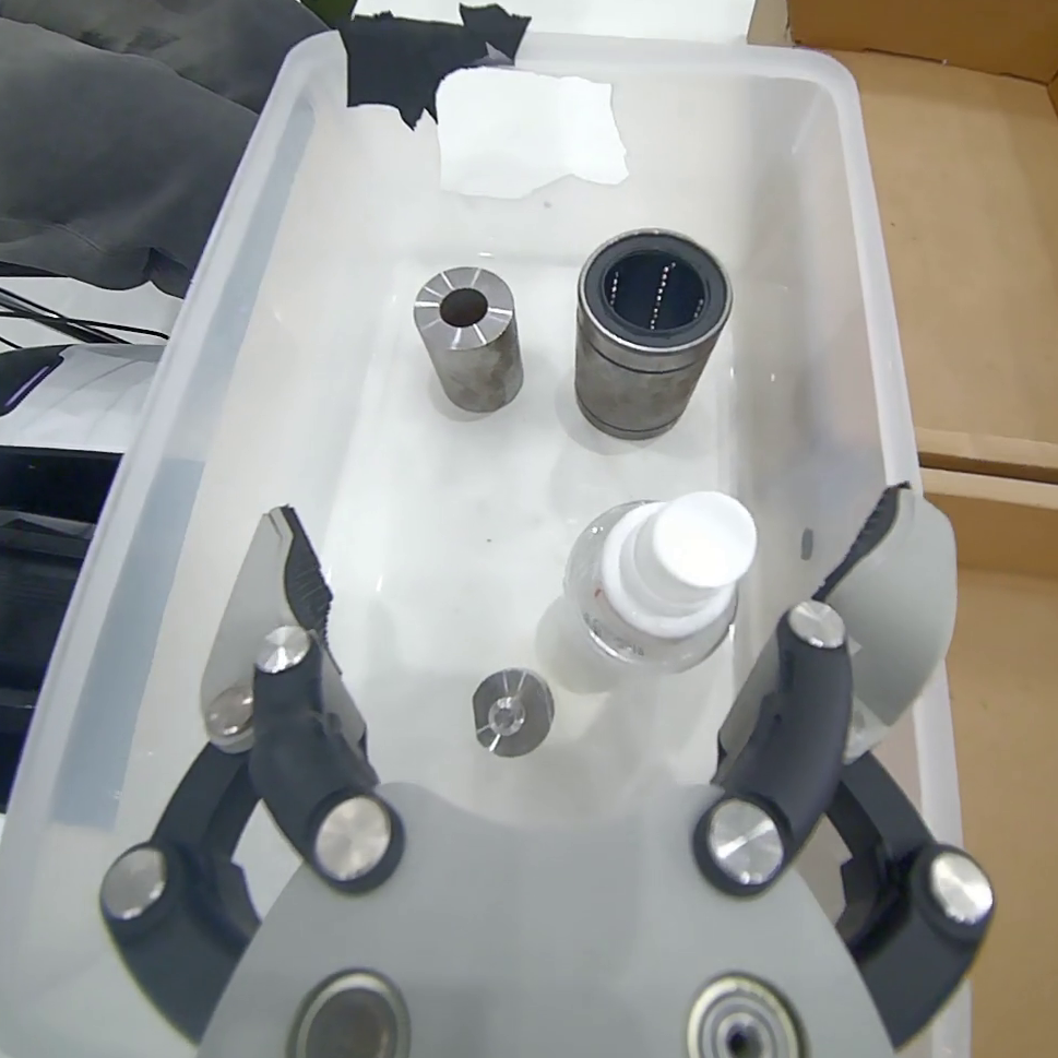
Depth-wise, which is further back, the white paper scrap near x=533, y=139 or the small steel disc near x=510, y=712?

The white paper scrap.

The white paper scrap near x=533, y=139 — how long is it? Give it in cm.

About 7.3cm.

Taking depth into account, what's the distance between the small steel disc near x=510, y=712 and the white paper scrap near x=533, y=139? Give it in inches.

About 8.4in.

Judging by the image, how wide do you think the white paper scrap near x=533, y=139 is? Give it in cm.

About 4.5cm.

